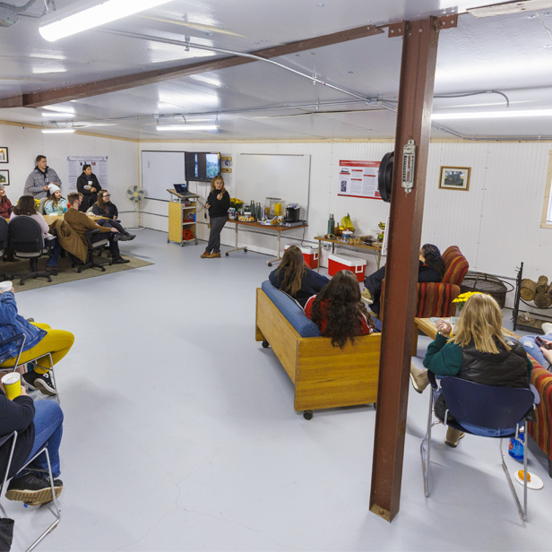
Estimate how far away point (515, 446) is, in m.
2.943
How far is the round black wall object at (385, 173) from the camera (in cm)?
240.4
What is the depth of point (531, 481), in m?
2.732
